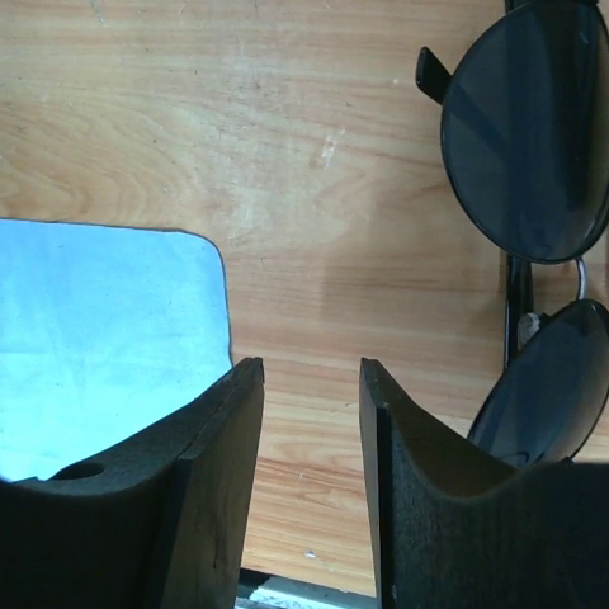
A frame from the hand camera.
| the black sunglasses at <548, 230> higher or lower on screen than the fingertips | higher |
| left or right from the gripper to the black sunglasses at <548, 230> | right |
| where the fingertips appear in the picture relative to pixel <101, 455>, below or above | above |
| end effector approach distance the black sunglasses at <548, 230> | 1.6 cm |
